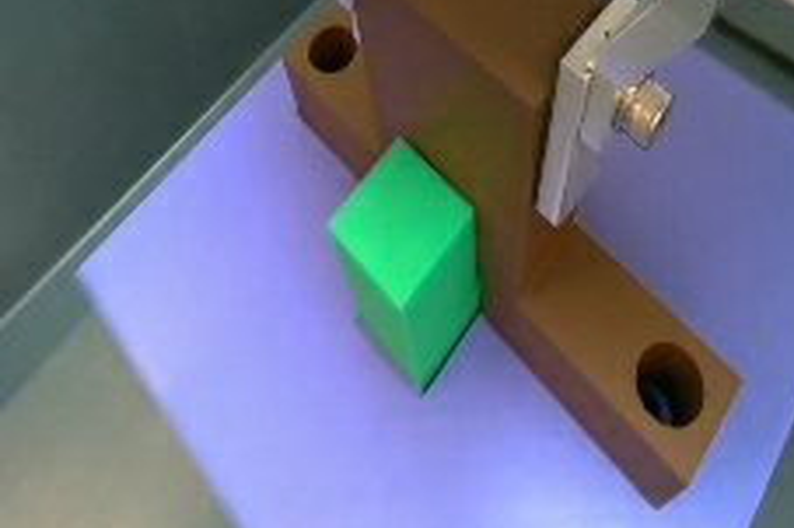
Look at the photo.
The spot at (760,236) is 2 inches above the table.
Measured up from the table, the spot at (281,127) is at 2 inches.
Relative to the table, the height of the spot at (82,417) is 0 inches.
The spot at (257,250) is 2 inches above the table.
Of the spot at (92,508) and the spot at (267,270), the spot at (267,270) is higher.
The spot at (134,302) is 2 inches above the table.
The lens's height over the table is 9 inches.
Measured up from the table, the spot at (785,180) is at 2 inches.
